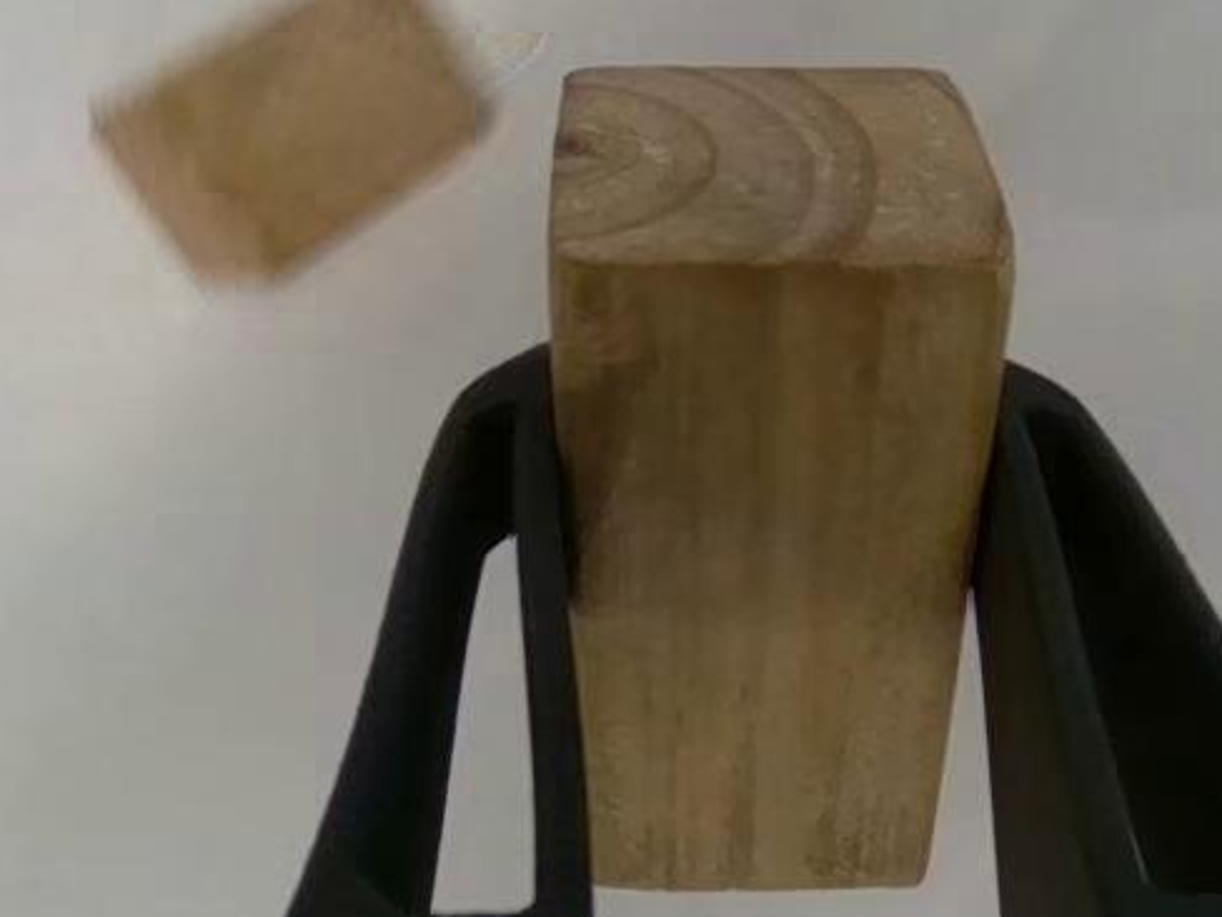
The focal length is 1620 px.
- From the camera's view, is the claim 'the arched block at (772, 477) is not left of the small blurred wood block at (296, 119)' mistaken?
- No
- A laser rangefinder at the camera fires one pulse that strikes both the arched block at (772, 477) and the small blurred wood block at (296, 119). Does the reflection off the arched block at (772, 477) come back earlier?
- Yes
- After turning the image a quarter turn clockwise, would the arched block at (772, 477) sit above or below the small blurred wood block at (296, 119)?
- Below
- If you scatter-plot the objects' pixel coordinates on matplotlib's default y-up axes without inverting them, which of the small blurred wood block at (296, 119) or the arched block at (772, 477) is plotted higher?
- The arched block
